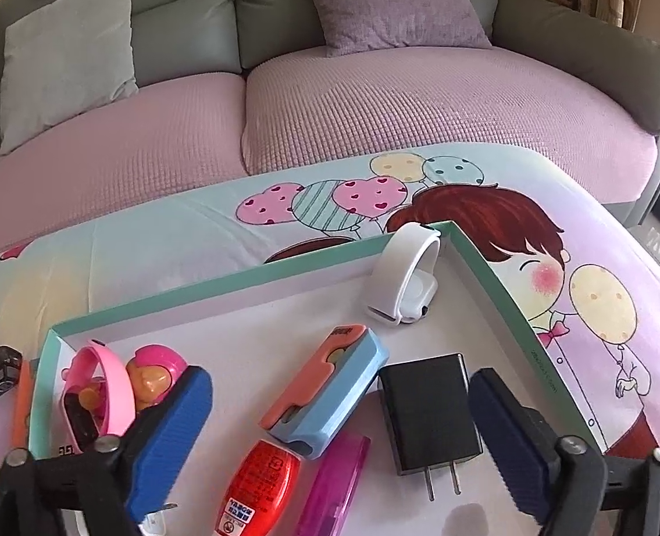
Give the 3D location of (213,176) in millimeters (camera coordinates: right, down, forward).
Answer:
(-140, -110, 403)

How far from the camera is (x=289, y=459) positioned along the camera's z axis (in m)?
0.15

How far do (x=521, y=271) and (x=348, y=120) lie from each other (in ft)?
0.97

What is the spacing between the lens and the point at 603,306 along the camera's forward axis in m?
0.19

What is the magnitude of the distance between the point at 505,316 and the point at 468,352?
30 millimetres

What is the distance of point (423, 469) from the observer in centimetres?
13.6

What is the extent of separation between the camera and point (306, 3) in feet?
2.21

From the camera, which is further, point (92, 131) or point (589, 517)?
point (92, 131)

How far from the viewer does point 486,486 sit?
14.1cm

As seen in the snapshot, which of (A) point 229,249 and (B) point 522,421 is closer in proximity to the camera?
(B) point 522,421

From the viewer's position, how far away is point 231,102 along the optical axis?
59.0 centimetres

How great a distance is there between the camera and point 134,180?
0.39 metres

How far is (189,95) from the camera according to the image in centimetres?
58.7

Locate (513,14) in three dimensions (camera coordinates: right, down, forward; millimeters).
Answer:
(514, -721, 727)

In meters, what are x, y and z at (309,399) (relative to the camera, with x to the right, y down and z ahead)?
(-0.009, 0.059, 0.153)

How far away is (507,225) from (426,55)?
1.743 feet

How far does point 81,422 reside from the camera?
0.14 metres

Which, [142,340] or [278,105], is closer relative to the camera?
[142,340]

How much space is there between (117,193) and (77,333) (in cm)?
23.4

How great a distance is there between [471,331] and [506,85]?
19.91 inches

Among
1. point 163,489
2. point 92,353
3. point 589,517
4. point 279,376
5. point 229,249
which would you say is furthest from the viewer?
point 229,249

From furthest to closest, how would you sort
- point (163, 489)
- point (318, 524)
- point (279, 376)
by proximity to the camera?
point (279, 376) → point (318, 524) → point (163, 489)

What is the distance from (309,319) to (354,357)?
62mm
